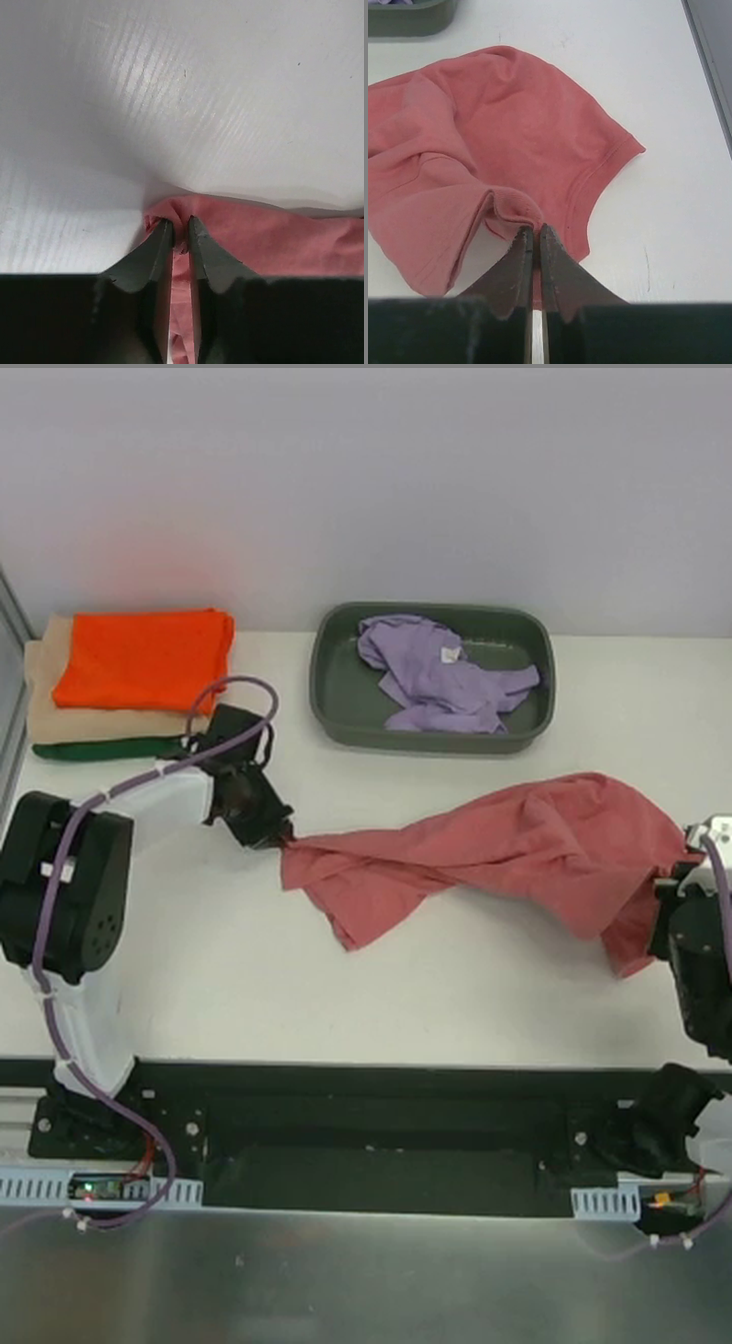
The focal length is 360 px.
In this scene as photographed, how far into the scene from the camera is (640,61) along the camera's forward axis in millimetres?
502

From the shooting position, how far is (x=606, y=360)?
30 millimetres

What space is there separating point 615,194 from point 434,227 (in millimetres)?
254

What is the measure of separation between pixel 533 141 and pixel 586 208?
98 millimetres

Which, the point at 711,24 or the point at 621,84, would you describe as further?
the point at 711,24

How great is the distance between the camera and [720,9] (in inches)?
21.89

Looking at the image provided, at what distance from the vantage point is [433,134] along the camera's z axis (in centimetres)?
32.3

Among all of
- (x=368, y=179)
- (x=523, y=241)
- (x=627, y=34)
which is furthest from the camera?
(x=627, y=34)

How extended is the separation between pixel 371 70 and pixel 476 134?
166mm

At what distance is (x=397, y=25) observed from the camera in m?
0.44

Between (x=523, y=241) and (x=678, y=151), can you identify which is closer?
(x=523, y=241)

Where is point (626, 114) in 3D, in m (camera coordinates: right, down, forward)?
(0.098, -0.087, 0.462)

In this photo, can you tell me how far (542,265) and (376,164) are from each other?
0.851 feet

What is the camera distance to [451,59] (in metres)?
0.40

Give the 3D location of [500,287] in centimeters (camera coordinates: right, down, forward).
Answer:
(-1.2, 2.5, 8.3)

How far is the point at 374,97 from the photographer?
14.90 inches

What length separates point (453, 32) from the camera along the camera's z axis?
1.573ft

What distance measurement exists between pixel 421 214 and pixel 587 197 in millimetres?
230

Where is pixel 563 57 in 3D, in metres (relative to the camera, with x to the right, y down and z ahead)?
(0.018, -0.168, 0.486)

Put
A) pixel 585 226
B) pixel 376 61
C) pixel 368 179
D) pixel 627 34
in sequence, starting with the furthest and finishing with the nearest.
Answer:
pixel 627 34 → pixel 376 61 → pixel 585 226 → pixel 368 179

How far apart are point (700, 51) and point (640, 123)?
188 millimetres

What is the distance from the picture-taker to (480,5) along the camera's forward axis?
0.51 meters

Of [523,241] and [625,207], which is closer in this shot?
[523,241]
